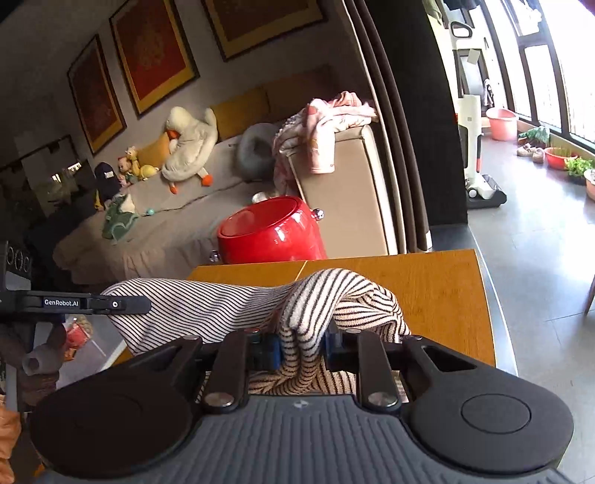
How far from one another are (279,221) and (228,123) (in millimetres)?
1263

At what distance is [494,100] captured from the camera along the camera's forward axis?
2569 millimetres

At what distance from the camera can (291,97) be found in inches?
54.95

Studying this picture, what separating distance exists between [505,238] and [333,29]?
4.655 ft

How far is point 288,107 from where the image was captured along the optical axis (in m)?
1.421

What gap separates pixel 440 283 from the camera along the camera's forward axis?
0.312 metres

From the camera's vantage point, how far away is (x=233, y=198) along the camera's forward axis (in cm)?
129.0

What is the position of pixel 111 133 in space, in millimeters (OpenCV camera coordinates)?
(-1731, -1088, 1943)

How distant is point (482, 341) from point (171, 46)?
87.42 inches

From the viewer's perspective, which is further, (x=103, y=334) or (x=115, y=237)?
(x=115, y=237)

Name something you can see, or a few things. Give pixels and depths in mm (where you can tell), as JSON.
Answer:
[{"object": "red round stool", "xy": [272, 231], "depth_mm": 580}, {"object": "white plush goose", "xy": [190, 145], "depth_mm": 1577}, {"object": "grey tiled floor", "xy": [539, 231]}, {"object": "grey-covered sofa", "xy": [179, 209]}]

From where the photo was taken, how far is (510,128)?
7.293 ft

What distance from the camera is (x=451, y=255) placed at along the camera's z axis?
34.6cm

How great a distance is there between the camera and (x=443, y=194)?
116.8 cm

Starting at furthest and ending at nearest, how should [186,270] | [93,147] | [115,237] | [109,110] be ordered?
[93,147] > [109,110] > [115,237] > [186,270]

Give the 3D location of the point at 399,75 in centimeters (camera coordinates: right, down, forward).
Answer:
(39.9, -70.8, 89.9)

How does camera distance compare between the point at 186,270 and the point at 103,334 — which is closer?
the point at 103,334

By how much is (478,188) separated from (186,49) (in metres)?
2.074
